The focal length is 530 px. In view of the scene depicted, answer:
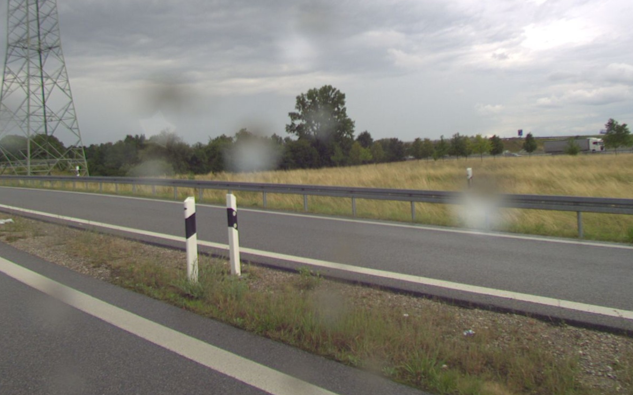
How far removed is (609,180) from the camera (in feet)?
91.1

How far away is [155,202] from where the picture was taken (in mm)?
20859

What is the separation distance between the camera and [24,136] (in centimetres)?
7468

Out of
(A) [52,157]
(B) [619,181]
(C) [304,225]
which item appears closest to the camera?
(C) [304,225]

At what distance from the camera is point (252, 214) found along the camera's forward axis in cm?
1520

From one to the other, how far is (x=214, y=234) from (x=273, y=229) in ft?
4.41

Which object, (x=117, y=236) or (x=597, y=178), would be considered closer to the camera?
(x=117, y=236)

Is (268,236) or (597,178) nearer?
(268,236)

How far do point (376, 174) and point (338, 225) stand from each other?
30845 mm

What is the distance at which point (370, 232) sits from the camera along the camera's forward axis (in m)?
11.4

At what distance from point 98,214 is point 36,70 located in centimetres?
7235

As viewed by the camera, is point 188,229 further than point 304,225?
No

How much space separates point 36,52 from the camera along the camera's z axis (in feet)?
251

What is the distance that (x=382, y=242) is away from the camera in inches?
397

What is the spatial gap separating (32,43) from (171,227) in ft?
257

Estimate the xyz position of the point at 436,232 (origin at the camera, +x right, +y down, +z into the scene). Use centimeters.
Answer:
(252, 69, 1146)

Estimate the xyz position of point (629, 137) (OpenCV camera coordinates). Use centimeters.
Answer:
(4634, -879, 8088)

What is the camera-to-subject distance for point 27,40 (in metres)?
75.6

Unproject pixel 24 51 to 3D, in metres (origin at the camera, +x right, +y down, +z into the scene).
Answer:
(-43.09, -20.87, 75.93)

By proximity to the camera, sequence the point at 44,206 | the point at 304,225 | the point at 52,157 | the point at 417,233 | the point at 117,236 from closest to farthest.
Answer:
the point at 117,236
the point at 417,233
the point at 304,225
the point at 44,206
the point at 52,157

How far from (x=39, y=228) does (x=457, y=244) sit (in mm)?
9269

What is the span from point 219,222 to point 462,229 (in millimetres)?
5813

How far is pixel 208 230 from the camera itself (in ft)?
37.2
